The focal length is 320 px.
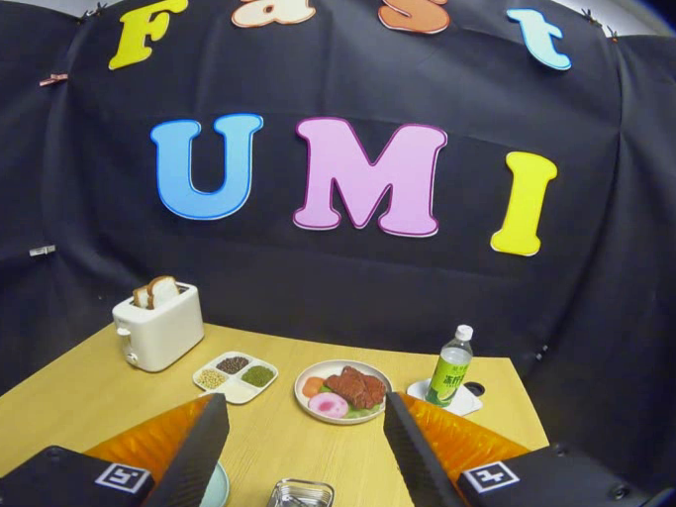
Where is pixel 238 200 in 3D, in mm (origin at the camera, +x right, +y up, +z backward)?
(-244, 153, -766)

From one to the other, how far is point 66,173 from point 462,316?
138.5 centimetres

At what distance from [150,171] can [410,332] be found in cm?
87.5

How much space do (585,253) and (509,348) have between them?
0.394 metres

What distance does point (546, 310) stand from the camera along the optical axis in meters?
0.790

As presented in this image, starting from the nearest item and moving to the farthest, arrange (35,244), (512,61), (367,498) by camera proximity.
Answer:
1. (367,498)
2. (512,61)
3. (35,244)

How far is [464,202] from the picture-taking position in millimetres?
723

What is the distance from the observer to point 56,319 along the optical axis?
893 millimetres

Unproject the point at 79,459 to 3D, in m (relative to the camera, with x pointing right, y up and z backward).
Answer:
(-0.077, -0.070, -0.053)

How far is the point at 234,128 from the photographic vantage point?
0.709 m

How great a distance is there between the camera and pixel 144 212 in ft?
2.645

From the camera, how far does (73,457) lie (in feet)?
0.172

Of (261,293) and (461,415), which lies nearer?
(461,415)

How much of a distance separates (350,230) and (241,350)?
0.446 m

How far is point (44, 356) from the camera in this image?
800mm

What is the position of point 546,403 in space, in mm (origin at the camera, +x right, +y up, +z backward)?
(701, -541, -789)

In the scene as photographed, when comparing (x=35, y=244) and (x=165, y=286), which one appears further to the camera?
(x=35, y=244)

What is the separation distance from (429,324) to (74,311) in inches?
49.96

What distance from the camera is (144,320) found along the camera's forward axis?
1.915 ft

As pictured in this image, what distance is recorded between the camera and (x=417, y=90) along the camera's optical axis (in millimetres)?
649

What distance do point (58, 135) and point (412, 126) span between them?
1.156m

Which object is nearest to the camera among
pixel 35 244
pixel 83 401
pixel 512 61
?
pixel 83 401

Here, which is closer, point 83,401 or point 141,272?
point 83,401
